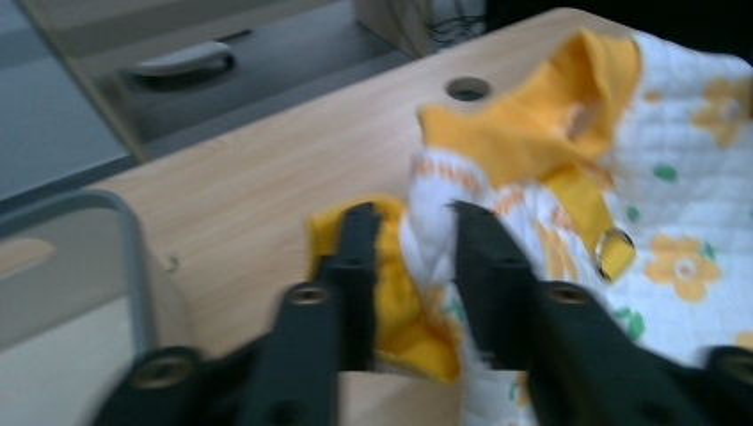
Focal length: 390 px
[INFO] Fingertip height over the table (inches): 5.5
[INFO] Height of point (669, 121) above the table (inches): 4.6
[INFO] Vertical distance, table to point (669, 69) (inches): 5.4
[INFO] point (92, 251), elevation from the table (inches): 2.0
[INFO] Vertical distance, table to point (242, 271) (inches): 0.0
